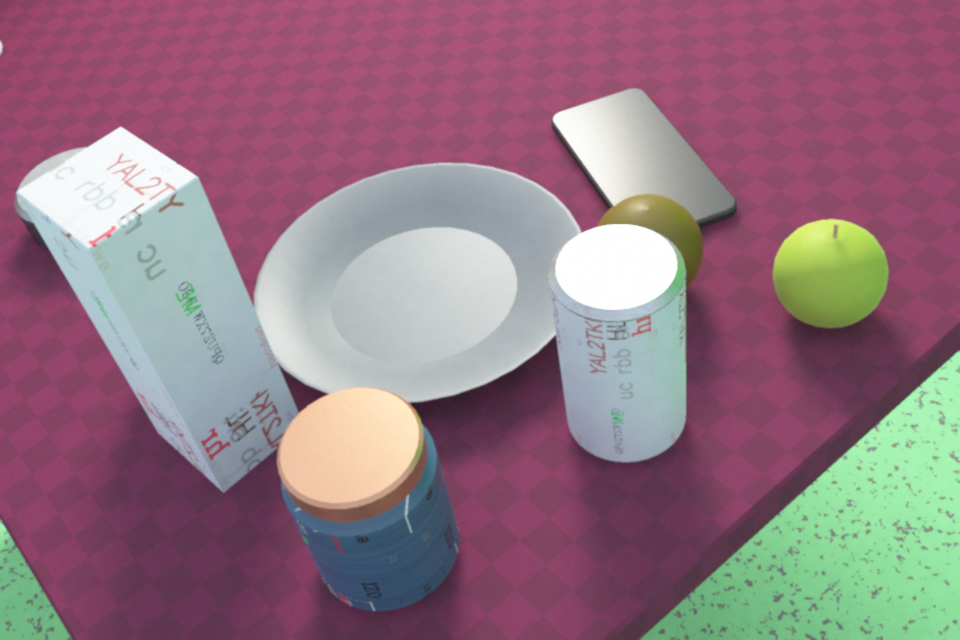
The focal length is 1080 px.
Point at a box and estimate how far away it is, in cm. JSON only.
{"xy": [166, 301], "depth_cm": 52.0}
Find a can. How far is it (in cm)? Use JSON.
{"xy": [621, 340], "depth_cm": 51.2}
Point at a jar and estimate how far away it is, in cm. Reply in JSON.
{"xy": [369, 498], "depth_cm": 48.0}
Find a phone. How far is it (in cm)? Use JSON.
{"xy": [640, 156], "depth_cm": 75.2}
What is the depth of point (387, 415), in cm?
51.1
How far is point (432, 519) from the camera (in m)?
0.516
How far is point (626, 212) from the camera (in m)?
0.631
